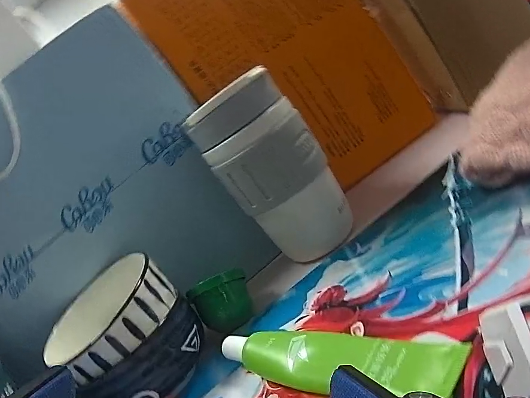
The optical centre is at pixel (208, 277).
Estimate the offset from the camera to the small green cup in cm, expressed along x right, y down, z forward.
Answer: (1.5, 2.6, 32.0)
